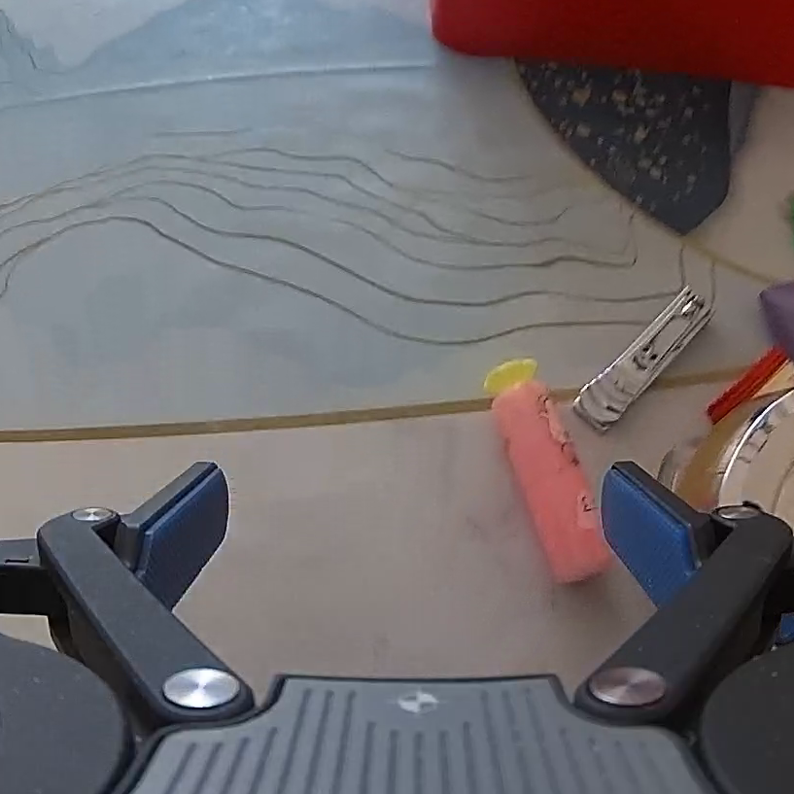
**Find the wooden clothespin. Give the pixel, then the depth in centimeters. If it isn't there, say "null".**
null

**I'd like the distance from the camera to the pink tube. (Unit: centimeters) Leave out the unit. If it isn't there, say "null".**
17

